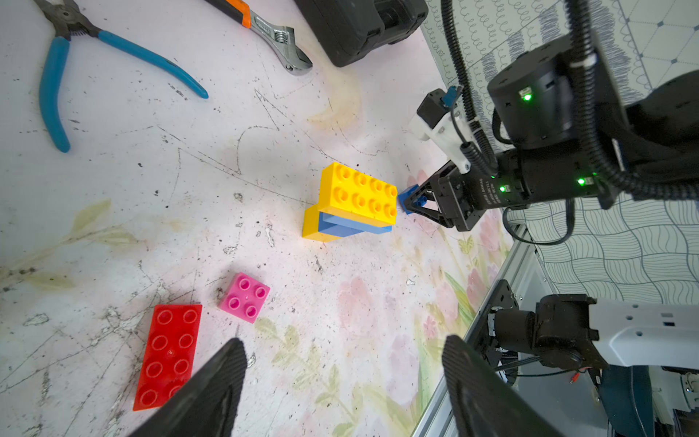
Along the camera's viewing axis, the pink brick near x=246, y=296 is 22cm out.
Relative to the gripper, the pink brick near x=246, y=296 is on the left.
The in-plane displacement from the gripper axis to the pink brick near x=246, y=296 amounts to 9cm left and 7cm down.
